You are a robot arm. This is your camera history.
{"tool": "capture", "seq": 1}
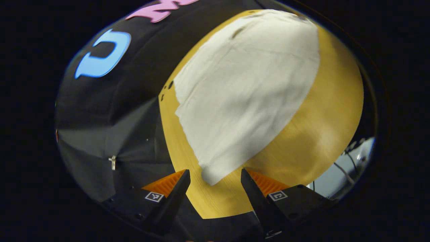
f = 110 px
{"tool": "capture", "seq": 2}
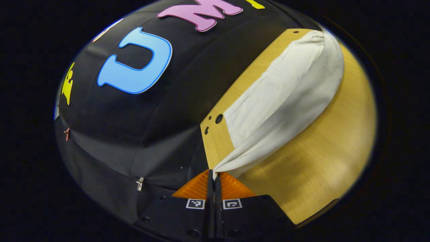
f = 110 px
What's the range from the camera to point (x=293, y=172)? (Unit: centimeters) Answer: 16.3 cm.
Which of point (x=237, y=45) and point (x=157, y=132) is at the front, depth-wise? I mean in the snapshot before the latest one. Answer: Point (x=237, y=45).
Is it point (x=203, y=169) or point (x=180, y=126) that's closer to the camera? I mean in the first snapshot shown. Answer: Point (x=203, y=169).
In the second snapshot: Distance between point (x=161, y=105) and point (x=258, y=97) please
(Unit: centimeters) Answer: 42.4 cm.
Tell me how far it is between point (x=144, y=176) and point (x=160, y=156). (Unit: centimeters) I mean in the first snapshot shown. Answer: 19.8 cm.
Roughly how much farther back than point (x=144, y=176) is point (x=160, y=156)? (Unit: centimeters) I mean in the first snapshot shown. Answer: 14.4 cm.
